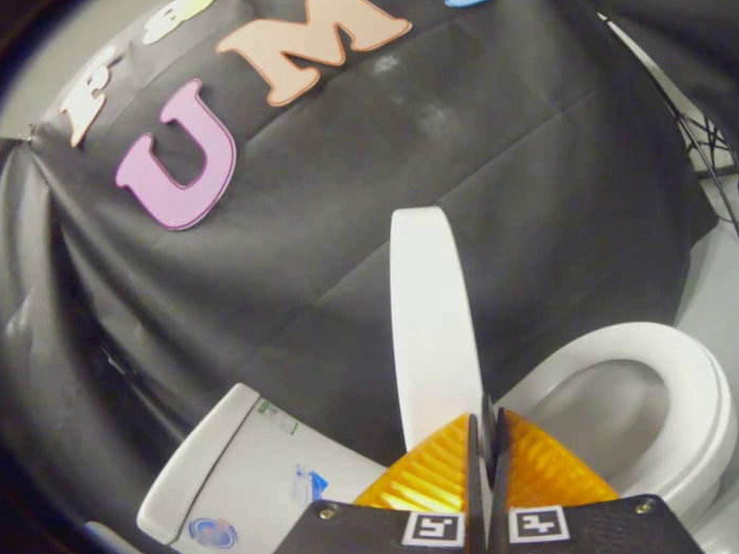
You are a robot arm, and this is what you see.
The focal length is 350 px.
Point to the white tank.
[240, 483]

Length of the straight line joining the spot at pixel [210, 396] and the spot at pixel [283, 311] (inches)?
11.7 inches.

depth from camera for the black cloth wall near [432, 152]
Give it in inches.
25.4 inches.

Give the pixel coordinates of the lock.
Not in frame.

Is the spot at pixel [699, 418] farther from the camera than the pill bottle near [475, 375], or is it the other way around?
Not in the image.

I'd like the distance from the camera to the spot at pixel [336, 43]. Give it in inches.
24.1 inches.

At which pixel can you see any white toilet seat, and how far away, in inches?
[702, 398], 7.4 inches

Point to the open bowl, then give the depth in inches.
[609, 409], 13.5 inches

